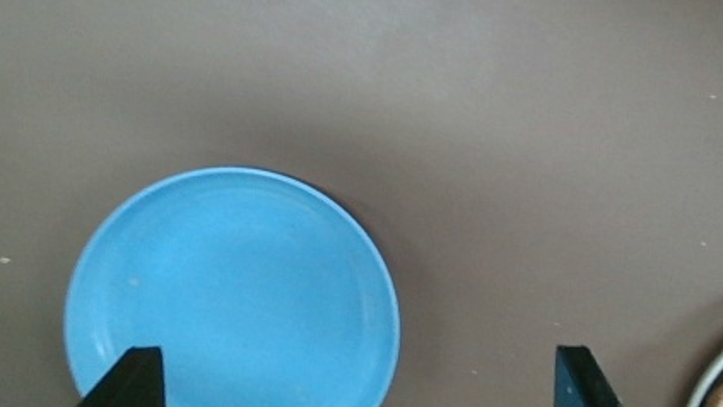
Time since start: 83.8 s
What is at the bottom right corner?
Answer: It is part of a round object with a pale rim, mostly cut off by the edge of the picture.
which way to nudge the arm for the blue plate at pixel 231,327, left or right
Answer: left
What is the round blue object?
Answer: It is a plate.
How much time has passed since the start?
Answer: 83.8 seconds have passed since the start.
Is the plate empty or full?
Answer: Empty.
